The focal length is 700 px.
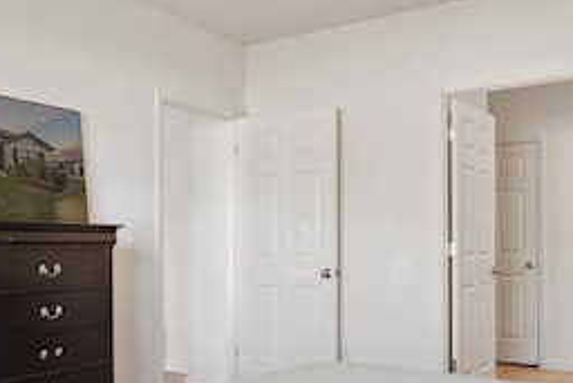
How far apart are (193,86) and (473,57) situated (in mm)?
1871

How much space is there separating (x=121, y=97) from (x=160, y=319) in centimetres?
143

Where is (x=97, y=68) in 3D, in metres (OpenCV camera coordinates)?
(-1.13, -0.72, 4.24)

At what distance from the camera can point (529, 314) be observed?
6.44 meters

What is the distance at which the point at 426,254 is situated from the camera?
15.0 feet

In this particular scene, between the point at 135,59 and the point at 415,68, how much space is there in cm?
182

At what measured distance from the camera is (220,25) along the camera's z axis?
5025 millimetres

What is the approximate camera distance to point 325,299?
483 centimetres

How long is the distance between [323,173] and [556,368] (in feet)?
10.0

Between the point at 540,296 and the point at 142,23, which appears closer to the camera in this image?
the point at 142,23

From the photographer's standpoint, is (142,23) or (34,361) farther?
(142,23)

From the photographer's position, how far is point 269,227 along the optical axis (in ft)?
16.8

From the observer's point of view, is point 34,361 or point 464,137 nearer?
point 34,361

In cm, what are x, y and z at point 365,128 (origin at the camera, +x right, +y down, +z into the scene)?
(54, -41, 491)

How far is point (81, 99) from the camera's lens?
4.10 meters

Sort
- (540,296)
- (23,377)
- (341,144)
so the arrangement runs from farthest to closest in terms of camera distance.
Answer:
(540,296), (341,144), (23,377)

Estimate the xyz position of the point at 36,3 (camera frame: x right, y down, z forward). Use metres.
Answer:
(-1.36, -1.01, 3.88)

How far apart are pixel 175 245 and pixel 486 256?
247cm

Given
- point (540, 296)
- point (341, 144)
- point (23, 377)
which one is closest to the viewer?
point (23, 377)

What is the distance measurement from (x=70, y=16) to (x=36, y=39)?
30 cm

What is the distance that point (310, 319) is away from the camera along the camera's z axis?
4.86 meters

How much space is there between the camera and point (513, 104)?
668 centimetres

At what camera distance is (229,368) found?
519cm
